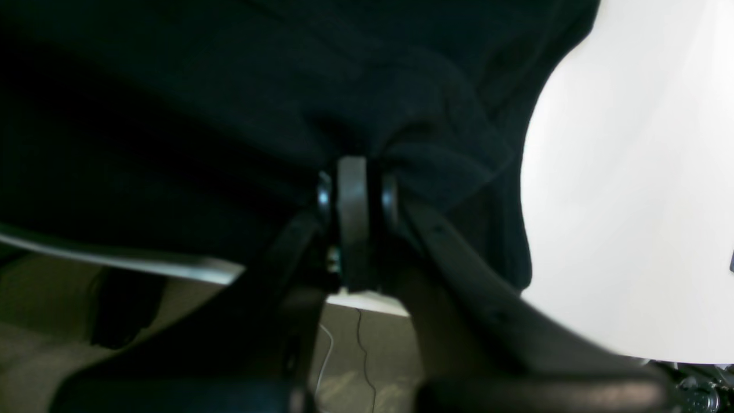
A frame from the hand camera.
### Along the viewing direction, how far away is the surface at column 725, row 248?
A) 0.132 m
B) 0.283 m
B) 0.283 m

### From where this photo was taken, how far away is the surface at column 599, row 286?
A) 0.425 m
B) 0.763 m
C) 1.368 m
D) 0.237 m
D) 0.237 m

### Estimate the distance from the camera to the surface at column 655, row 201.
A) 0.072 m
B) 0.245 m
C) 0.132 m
B) 0.245 m

